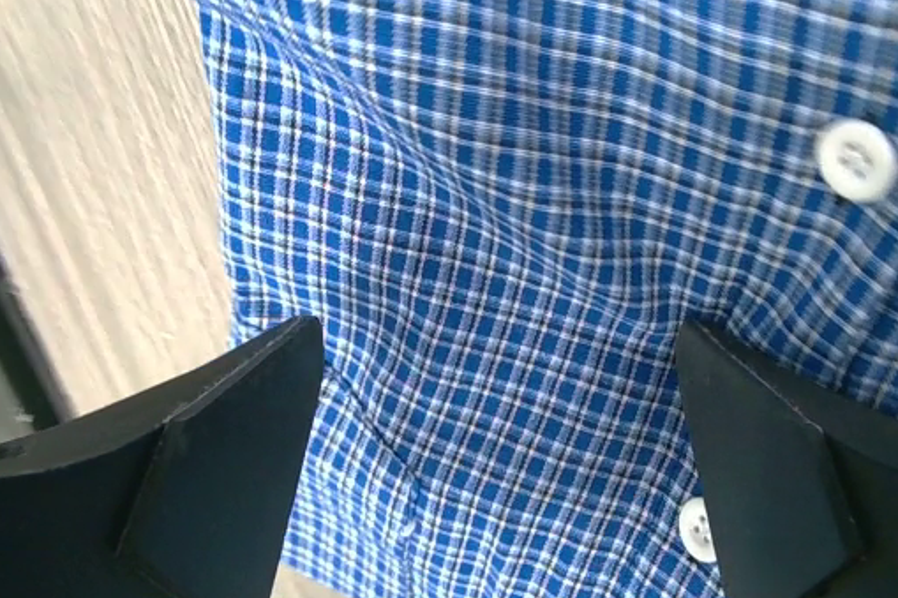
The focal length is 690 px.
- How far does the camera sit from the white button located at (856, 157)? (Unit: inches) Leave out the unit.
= 4.0
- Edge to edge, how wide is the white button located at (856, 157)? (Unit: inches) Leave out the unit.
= 0.5
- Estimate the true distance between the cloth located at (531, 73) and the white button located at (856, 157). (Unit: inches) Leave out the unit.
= 2.1
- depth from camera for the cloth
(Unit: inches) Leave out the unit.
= 4.7
